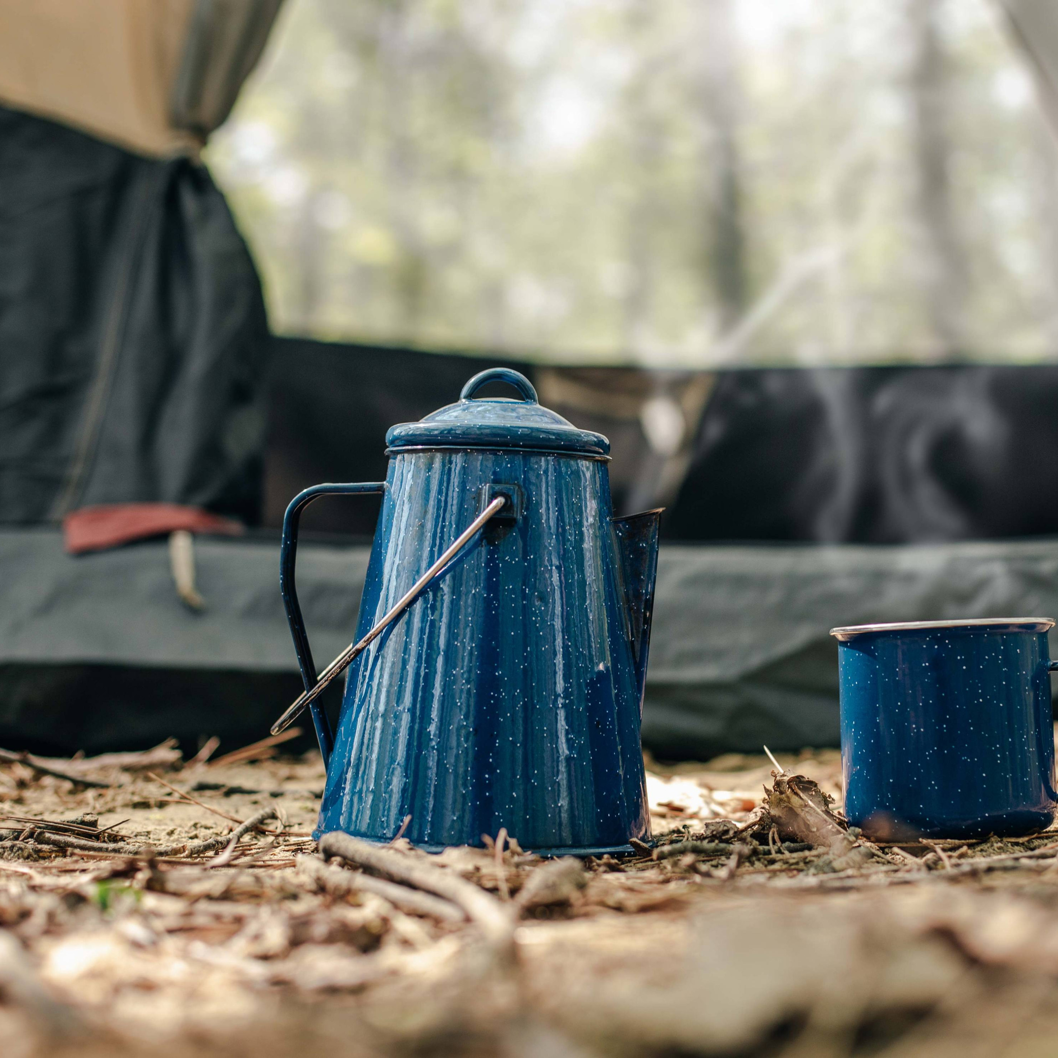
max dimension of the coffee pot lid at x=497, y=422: 0.10 m
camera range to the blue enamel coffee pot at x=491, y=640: 0.59 m
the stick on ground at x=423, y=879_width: 0.01 m
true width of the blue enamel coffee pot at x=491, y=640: 0.15 m
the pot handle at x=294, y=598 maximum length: 0.13 m
